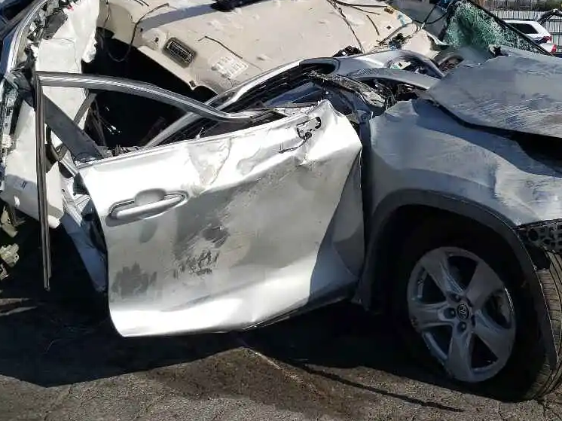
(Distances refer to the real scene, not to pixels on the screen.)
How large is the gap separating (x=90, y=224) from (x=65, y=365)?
96 cm

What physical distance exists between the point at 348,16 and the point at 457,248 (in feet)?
9.31

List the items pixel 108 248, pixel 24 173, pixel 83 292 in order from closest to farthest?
pixel 108 248
pixel 24 173
pixel 83 292

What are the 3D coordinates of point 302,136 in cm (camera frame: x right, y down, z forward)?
(10, -33, 426)

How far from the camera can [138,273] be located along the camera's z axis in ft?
13.0

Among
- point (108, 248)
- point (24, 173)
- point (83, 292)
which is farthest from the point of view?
point (83, 292)

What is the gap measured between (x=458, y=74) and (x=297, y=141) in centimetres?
107

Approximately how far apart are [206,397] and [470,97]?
1847 mm

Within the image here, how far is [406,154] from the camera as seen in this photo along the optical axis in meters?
4.32

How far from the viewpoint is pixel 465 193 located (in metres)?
4.02

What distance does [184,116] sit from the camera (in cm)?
487

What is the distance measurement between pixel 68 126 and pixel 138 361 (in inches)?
49.2

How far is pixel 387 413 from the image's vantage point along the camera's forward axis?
161 inches

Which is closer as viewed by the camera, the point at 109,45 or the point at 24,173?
the point at 24,173

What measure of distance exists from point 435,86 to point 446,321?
1185 millimetres

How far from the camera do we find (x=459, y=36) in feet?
21.9

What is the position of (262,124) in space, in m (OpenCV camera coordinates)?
(-0.08, -0.39, 4.30)

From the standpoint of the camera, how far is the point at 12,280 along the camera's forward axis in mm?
6018

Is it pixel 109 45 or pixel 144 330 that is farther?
pixel 109 45

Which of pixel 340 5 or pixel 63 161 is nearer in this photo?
pixel 63 161

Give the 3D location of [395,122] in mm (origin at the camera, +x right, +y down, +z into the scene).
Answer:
(545, -418, 4499)

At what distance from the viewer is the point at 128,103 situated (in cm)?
616

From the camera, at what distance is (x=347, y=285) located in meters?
4.53
